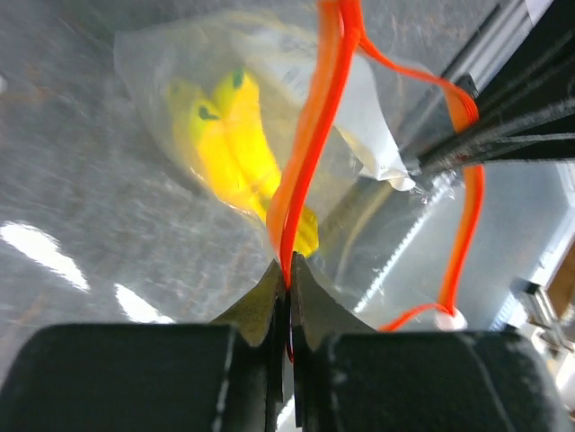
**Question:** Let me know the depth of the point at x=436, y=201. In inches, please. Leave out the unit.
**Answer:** 22.3

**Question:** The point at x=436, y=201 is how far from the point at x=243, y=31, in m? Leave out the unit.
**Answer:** 0.387

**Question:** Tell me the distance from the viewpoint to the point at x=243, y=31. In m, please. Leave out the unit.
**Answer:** 0.364

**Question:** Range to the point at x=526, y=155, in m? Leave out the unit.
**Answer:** 0.176

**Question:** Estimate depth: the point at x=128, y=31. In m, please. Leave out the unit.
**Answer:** 0.311

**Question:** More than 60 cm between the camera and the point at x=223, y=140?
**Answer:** nope

